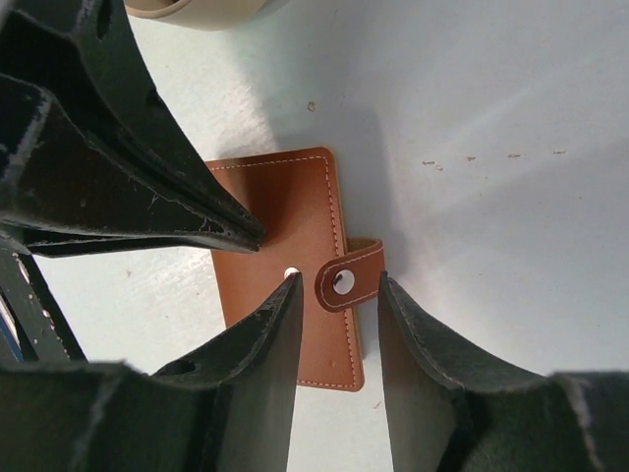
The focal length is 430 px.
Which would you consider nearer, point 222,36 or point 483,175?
point 483,175

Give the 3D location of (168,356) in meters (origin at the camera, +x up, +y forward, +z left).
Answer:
(-0.076, 0.272, 0.091)

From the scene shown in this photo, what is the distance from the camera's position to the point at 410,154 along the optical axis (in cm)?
16.8

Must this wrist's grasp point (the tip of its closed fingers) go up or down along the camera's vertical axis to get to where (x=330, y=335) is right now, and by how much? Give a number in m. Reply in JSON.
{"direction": "down", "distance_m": 0.025}

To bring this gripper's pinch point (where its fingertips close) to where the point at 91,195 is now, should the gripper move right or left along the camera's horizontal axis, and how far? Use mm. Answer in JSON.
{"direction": "left", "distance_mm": 58}

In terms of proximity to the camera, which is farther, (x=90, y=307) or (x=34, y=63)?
(x=90, y=307)

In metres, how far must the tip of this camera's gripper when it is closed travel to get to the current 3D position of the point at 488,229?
0.063

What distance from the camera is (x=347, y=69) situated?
0.564 ft

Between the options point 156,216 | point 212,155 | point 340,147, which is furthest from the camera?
point 212,155

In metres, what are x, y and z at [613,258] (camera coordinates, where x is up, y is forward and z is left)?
(-0.008, 0.142, -0.107)

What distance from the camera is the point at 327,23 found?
17.1cm

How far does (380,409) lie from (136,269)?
0.544 feet

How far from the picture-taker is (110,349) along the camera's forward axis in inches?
11.78

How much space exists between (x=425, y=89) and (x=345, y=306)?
0.289 feet

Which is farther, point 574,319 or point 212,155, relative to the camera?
point 212,155

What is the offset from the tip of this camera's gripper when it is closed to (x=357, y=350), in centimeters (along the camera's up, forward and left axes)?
(-3.1, 2.8, -0.9)

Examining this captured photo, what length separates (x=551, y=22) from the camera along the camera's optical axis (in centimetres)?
13.4

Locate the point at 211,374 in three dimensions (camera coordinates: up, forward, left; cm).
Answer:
(-2.2, 7.0, 1.6)

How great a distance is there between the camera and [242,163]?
179 millimetres

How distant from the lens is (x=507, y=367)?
7.3cm

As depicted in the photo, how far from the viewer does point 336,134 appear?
0.181 m

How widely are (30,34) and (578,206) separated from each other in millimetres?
161

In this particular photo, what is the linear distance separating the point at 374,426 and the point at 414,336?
14.1 centimetres

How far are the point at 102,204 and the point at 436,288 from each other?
0.425 feet

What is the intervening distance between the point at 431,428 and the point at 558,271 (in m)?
0.120

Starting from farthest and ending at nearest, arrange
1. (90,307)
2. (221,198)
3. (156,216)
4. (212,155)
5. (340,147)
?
(90,307)
(212,155)
(340,147)
(221,198)
(156,216)

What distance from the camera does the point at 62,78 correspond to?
87mm
